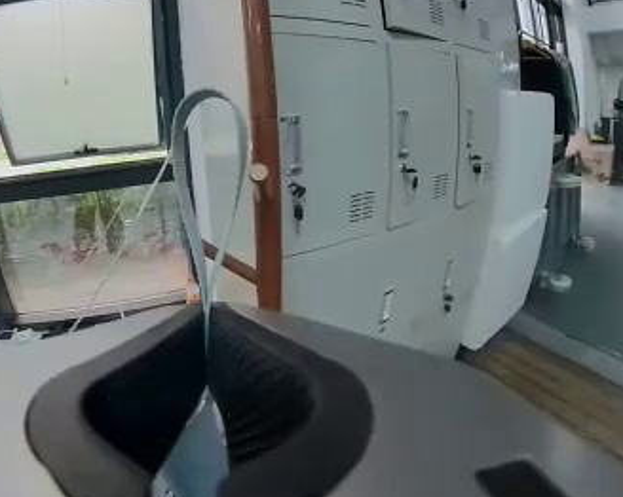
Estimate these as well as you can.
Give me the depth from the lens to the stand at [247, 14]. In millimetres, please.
Approx. 237 millimetres.
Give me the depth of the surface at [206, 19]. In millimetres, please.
Approx. 536 millimetres.
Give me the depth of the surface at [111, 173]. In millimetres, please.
Approx. 910 millimetres.
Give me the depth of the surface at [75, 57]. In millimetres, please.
Approx. 693 millimetres.
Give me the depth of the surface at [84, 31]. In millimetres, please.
Approx. 658 millimetres.
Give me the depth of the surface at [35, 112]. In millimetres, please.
Approx. 719 millimetres.
